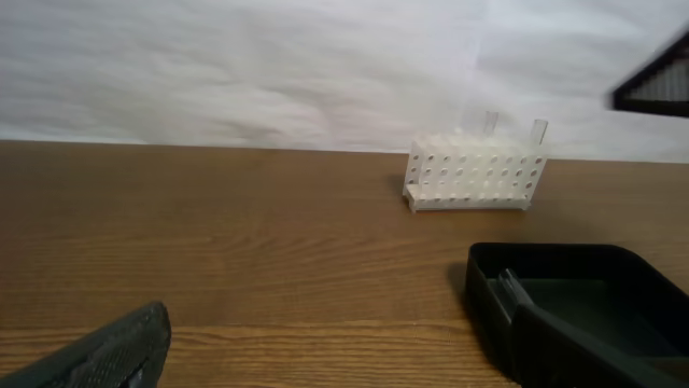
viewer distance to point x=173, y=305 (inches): 12.3
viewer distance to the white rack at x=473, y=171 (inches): 18.2
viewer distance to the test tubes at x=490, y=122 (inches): 25.0
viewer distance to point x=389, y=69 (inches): 22.6
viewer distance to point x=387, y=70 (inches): 22.6
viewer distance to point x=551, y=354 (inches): 3.0
